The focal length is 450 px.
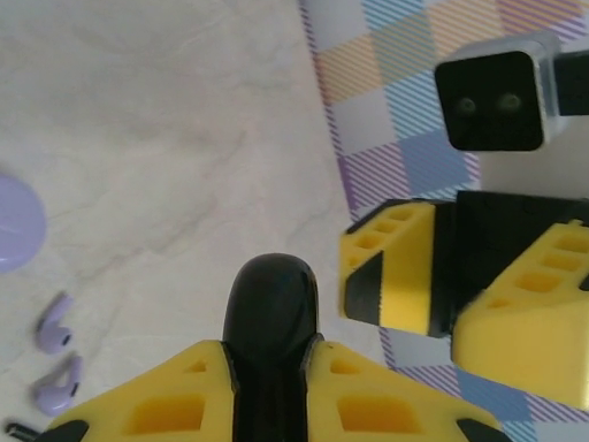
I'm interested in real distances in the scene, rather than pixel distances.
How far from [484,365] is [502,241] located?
0.271 feet

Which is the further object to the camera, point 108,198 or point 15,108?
point 108,198

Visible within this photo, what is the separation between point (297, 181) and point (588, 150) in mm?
377

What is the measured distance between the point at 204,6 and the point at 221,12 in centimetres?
3.1

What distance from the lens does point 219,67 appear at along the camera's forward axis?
1.436ft

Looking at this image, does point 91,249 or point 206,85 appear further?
point 206,85

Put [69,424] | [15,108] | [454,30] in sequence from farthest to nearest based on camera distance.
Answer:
[454,30] > [15,108] > [69,424]

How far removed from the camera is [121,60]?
0.322 metres

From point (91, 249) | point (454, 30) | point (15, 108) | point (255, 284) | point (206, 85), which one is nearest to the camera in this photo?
point (255, 284)

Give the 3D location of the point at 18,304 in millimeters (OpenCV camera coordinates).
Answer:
(-142, 43, 225)

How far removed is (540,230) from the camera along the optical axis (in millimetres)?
185

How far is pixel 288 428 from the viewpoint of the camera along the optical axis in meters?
0.081

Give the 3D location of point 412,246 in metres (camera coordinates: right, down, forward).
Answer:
(0.048, 0.010, 0.187)

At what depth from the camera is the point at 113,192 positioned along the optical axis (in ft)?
0.958

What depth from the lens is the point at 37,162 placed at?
248 millimetres

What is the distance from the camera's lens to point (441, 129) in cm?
67.6

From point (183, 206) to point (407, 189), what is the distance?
1.454 ft

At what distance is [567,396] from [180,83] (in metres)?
0.346

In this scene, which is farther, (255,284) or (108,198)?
(108,198)

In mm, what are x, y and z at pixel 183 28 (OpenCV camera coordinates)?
(-101, -175, 397)

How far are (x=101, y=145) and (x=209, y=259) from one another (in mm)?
126

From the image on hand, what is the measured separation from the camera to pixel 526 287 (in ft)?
0.457

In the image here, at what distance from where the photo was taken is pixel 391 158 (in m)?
0.712
